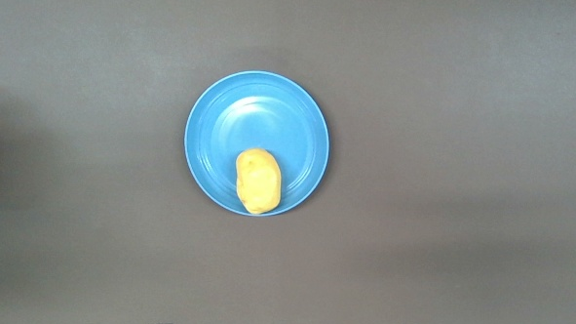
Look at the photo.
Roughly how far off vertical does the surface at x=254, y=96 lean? approx. 81°
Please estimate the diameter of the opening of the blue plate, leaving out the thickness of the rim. approx. 189 mm
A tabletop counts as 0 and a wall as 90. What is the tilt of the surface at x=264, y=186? approx. 14°
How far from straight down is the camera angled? approx. 7°
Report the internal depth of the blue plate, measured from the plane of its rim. approx. 17 mm
